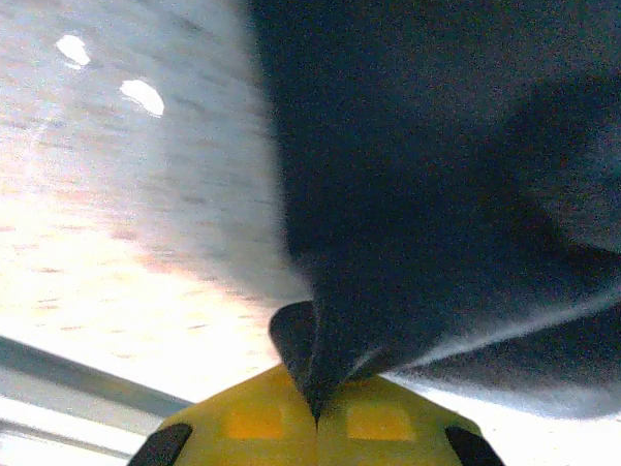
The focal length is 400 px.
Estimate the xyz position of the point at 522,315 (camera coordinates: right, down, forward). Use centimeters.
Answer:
(5.5, 2.2, 10.4)

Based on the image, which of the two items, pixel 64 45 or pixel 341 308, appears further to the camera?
pixel 341 308

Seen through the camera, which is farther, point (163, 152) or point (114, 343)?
point (114, 343)

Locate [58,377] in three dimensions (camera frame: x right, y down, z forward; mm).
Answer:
(-75, 43, 119)

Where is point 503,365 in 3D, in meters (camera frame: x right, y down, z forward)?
(0.060, 0.041, 0.124)

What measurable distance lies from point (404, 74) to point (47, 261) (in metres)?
0.091

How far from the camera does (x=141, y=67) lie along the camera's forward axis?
0.073 meters

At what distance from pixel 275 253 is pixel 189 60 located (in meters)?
0.047

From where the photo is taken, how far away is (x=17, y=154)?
0.080 metres

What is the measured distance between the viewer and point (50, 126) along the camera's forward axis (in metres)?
0.078

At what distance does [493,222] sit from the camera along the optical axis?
98mm

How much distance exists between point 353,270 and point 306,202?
0.82 inches

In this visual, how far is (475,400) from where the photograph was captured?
0.143 meters

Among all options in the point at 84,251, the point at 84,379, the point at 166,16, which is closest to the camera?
the point at 166,16

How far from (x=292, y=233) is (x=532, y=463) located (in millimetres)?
165

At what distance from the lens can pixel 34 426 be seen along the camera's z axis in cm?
13.2

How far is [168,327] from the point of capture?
11.1 cm

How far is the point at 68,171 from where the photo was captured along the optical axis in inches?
3.26

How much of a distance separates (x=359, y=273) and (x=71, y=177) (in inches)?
2.63

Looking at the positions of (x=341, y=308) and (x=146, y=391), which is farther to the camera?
(x=146, y=391)

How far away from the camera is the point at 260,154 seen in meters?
0.084

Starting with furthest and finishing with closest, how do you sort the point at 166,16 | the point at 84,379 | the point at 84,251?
the point at 84,379
the point at 84,251
the point at 166,16
